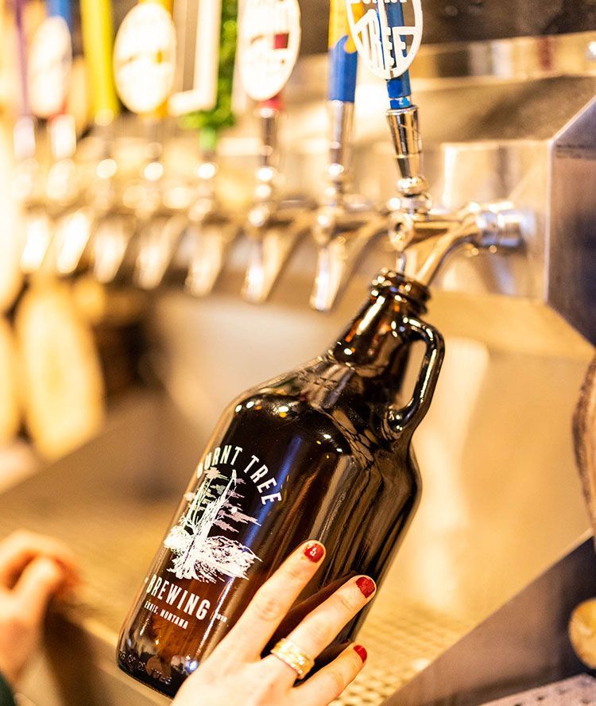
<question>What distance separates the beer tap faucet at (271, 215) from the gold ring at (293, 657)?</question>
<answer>~34.2 cm</answer>
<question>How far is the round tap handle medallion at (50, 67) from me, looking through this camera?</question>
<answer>~112.8 cm</answer>
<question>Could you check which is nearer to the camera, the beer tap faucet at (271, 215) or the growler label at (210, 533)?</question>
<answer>the growler label</answer>
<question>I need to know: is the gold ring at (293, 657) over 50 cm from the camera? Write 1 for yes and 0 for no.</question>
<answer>1</answer>
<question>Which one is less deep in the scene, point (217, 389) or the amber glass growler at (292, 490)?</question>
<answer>the amber glass growler at (292, 490)</answer>
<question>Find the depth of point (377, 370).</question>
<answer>~71.9 cm</answer>
